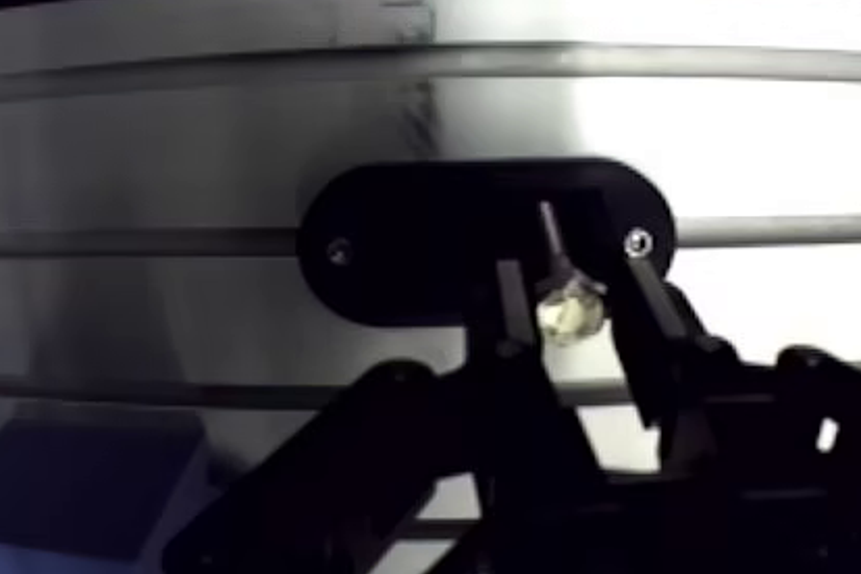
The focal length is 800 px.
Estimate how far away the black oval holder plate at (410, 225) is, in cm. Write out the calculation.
Physical size ≈ 10.4 cm
Opposite edges: (298, 247), (674, 237)
Size in pixels = √((674 − 298)² + (247 − 237)²) = 376 px
Depth = focal length × physical size ÷ size in pixels = 800 × 10.4 ÷ 376 = 22.1 cm
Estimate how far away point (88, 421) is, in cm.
24.3
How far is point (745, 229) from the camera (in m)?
0.229
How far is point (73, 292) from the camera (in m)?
0.232
